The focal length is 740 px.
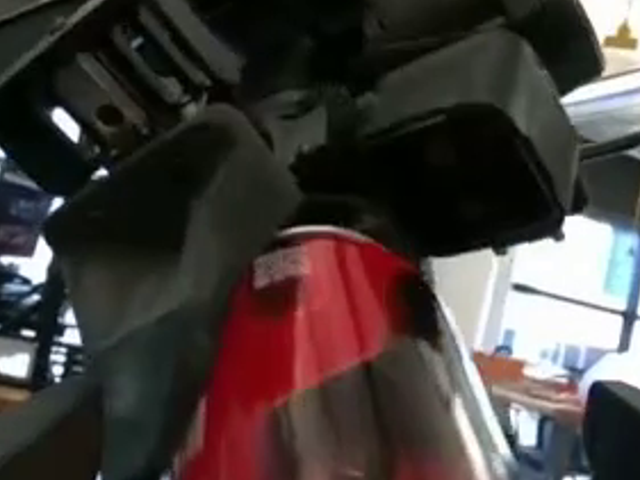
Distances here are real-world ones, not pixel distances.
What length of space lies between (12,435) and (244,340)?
0.197 ft

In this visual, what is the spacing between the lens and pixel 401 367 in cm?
12.4

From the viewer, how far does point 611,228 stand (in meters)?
4.41

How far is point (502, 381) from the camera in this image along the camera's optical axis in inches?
125.75

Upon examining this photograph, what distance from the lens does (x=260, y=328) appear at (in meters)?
0.14

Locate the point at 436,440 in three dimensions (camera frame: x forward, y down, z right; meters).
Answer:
(0.111, 0.030, 0.017)

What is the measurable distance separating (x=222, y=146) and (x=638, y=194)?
469.2 cm

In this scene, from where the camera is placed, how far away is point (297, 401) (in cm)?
11.8

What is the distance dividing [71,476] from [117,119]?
0.359ft

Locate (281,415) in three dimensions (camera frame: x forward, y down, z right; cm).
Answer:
(11.7, 2.8, -0.6)

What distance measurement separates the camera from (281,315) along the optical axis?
5.44 inches

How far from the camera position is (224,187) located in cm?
15.6

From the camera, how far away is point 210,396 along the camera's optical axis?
0.13 meters

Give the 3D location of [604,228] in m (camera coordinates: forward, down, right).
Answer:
(4.397, -0.060, 1.654)

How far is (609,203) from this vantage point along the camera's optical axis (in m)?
4.39
